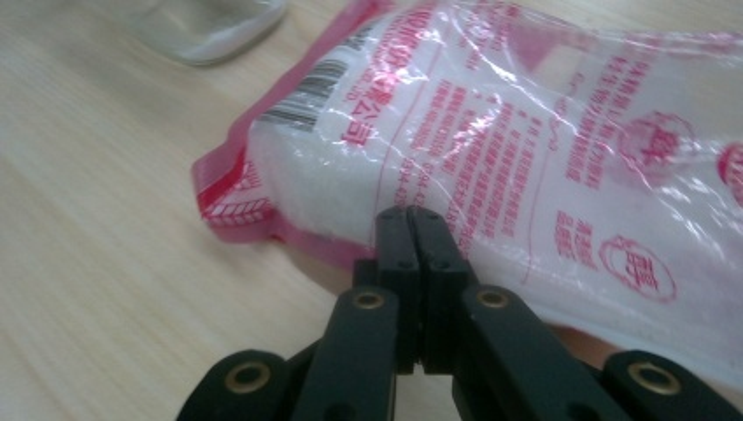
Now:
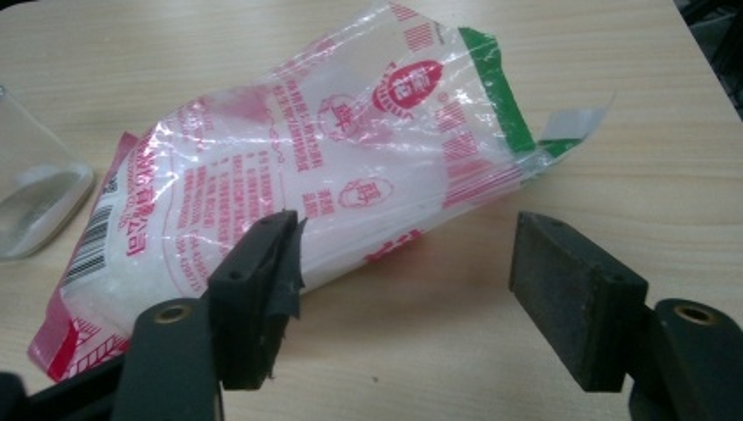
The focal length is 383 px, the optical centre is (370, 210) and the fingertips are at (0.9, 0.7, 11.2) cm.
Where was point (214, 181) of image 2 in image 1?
[471, 118]
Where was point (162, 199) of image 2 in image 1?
[402, 96]
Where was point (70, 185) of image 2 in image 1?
[261, 10]
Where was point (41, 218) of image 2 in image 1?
[224, 32]
